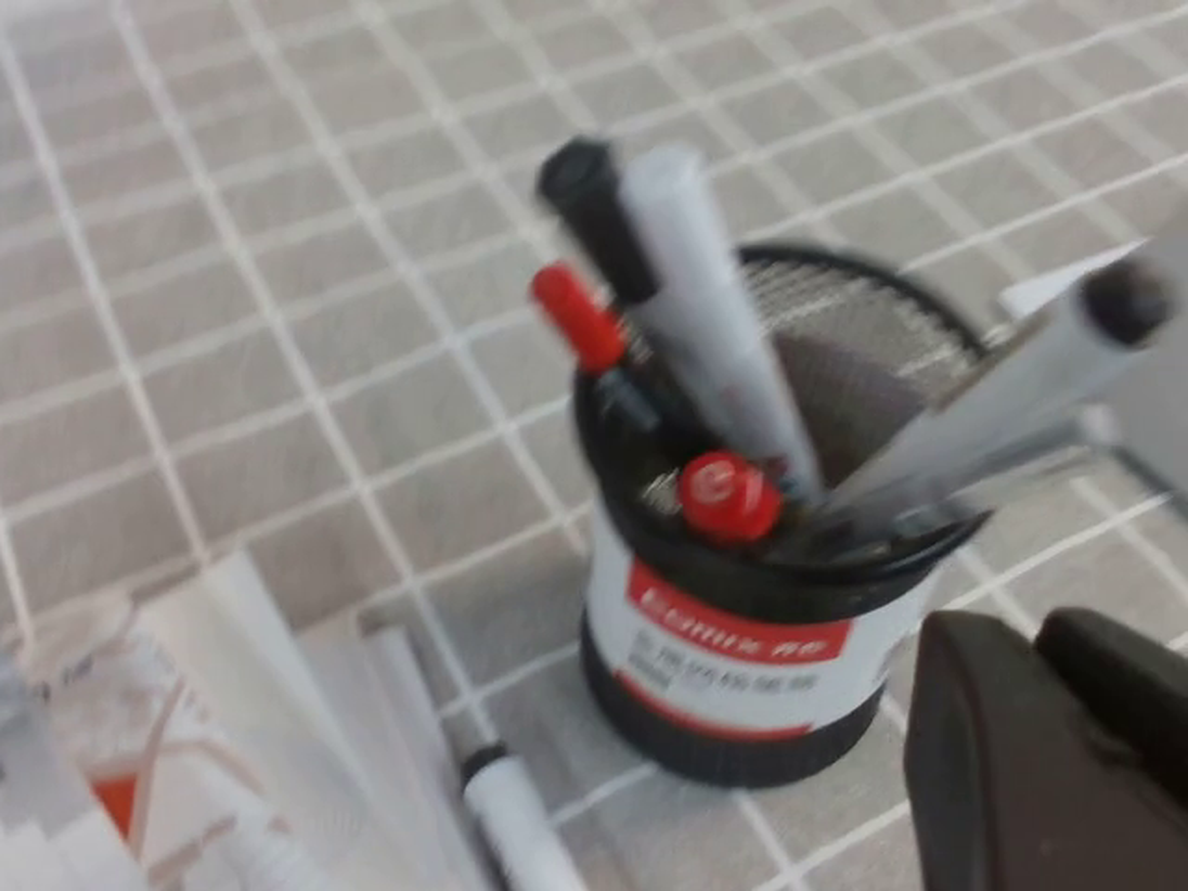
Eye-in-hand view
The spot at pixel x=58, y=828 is 0.052 m above the work surface.
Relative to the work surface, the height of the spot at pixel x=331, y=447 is 0.000 m.
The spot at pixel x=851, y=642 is 0.066 m above the work surface.
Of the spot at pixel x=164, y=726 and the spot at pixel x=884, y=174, the spot at pixel x=884, y=174 is lower.
